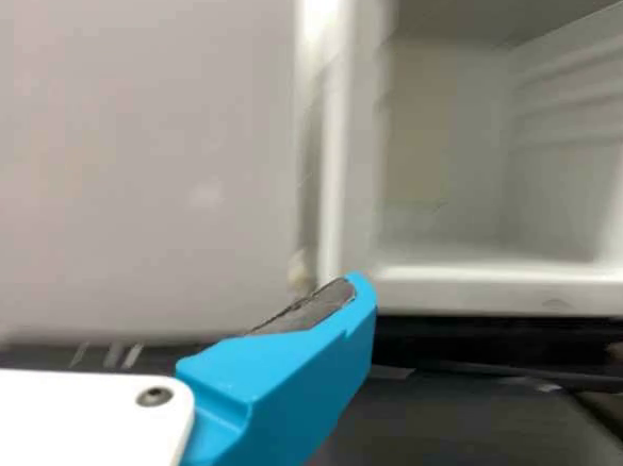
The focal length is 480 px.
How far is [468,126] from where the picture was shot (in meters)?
0.67

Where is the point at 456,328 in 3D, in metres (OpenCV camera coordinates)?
(0.122, 0.080, 0.408)

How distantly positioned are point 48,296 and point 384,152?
0.45 m

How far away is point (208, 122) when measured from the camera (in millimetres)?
395

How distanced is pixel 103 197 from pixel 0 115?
104 millimetres

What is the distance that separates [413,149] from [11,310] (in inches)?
20.02

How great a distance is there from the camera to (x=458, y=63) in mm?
655

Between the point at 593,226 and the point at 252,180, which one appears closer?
the point at 252,180

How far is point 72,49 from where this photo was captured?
1.251 feet

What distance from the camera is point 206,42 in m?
0.39

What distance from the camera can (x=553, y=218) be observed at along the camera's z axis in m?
0.58

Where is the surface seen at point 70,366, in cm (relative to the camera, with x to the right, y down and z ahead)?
(-20.1, 11.1, 39.9)

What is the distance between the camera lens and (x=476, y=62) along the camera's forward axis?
65.6 cm

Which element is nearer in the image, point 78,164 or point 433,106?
point 78,164

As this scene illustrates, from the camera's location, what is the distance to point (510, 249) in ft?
1.98

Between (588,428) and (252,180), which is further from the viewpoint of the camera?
(252,180)

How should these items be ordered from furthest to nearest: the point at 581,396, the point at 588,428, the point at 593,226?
the point at 593,226 > the point at 581,396 > the point at 588,428

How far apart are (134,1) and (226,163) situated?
14.5 cm

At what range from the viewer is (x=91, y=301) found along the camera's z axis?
408mm

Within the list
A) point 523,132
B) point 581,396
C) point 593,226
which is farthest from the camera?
point 523,132

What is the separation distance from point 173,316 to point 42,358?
4.45 inches

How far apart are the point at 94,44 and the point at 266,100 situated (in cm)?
14.3

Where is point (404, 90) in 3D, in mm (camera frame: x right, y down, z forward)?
(126, -194, 657)
